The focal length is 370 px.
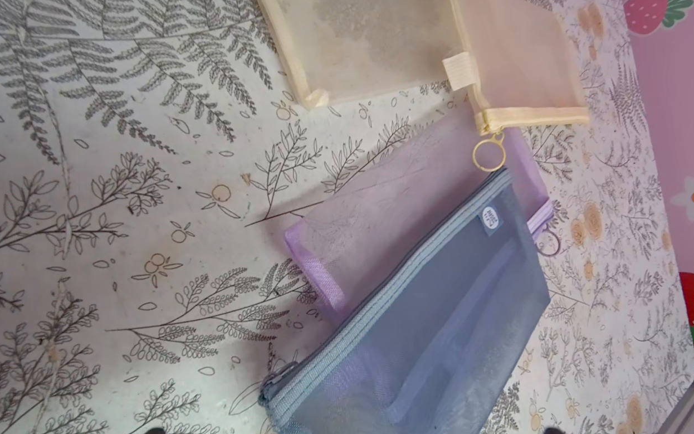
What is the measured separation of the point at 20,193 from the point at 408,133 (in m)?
0.207

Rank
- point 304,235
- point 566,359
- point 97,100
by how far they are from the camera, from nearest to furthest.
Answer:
point 97,100 → point 304,235 → point 566,359

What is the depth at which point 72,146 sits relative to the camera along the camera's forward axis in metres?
0.156

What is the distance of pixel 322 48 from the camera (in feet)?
0.758

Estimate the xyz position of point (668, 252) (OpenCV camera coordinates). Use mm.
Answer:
(448, 46, 502)

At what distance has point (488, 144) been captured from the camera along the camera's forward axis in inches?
11.82

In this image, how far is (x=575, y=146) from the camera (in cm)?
39.5

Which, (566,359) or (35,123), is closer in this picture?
(35,123)

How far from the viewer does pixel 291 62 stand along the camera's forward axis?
20.9 centimetres

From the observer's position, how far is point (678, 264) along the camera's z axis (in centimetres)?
55.3

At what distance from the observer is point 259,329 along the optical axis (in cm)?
18.4

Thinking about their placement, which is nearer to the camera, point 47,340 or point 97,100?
point 47,340

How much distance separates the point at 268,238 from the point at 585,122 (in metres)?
0.366

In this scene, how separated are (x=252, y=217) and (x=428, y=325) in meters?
0.127

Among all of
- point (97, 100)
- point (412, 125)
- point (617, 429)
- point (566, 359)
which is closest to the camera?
point (97, 100)

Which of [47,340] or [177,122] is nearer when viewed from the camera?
[47,340]

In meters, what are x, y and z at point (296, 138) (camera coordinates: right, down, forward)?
(-0.028, -0.041, 0.211)

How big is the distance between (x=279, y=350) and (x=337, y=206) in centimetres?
8.0

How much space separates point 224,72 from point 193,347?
12.6 cm

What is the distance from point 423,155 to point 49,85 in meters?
0.205

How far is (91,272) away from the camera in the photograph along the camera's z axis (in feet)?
0.499

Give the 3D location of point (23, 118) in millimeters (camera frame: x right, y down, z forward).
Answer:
(-124, -35, 149)

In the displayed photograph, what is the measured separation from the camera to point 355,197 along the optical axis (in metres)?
0.227
